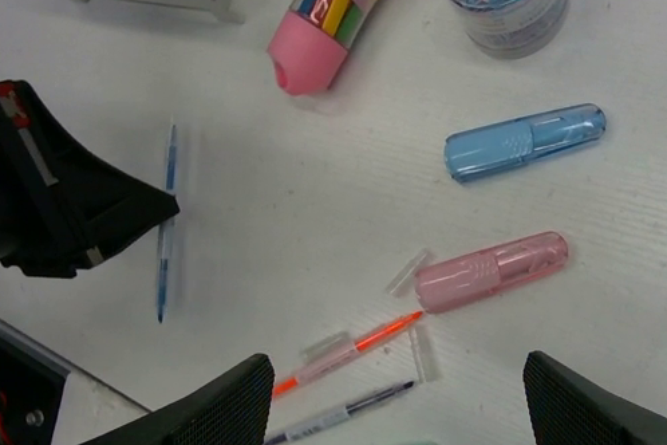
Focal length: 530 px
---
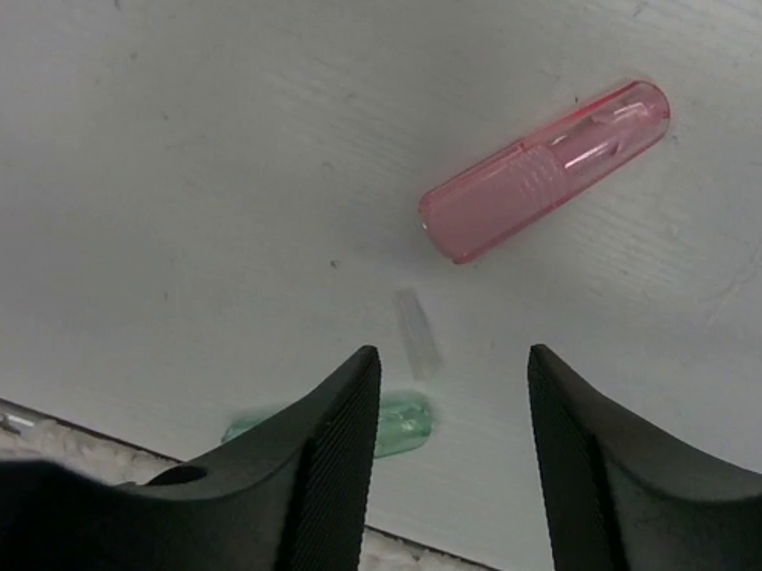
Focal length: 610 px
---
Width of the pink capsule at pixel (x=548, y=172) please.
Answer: 0.024 m or so.
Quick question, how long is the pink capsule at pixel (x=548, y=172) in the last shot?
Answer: It measures roughly 0.085 m.
